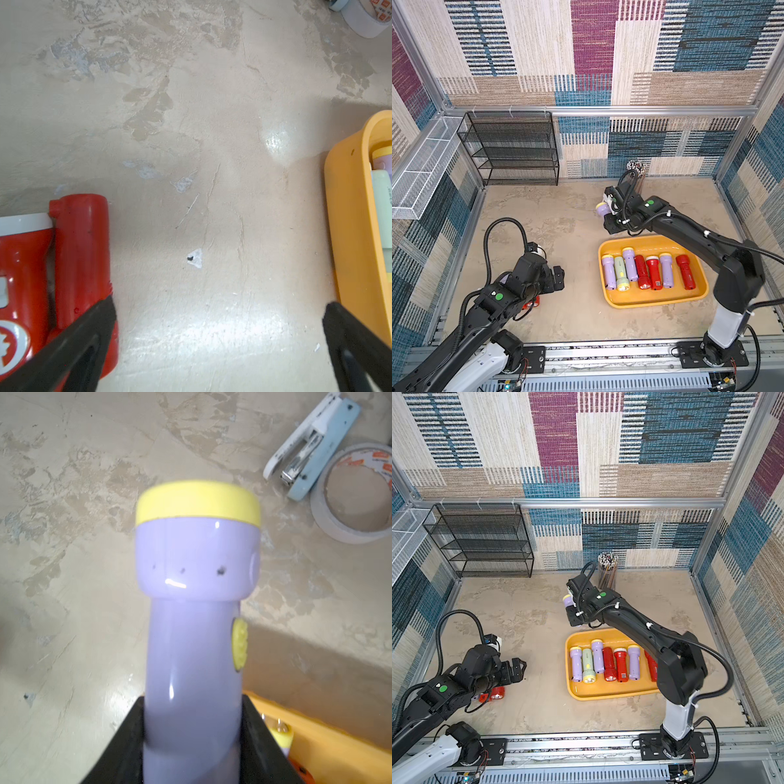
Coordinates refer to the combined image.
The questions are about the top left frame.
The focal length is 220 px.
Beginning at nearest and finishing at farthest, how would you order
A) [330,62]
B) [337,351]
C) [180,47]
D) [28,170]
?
1. [337,351]
2. [28,170]
3. [180,47]
4. [330,62]

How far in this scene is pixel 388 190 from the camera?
9.09 inches

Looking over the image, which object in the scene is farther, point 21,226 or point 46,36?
point 46,36

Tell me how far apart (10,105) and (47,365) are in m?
0.22

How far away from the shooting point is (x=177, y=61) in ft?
0.80

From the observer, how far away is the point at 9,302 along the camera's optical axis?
0.515 feet

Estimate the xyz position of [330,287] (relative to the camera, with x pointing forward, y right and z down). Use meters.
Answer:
(0.243, 0.159, 0.101)

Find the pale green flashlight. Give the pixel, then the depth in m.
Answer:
(386, 210), 0.228 m

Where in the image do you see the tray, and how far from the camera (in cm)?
(344, 216), 22.0 cm

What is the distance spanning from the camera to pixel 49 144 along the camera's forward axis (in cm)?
21.0

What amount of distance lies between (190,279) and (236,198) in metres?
0.09

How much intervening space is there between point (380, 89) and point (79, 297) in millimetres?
448

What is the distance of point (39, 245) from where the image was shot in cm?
16.7

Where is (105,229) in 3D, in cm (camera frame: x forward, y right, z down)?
(18.4, -7.0, 2.4)

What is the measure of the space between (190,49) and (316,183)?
21.2cm

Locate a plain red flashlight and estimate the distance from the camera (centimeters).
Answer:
(82, 254), 17.0 centimeters

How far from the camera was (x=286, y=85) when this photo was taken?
10.61 inches

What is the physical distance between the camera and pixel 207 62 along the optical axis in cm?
25.1

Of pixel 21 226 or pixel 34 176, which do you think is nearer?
pixel 21 226

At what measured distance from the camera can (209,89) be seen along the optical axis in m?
0.25
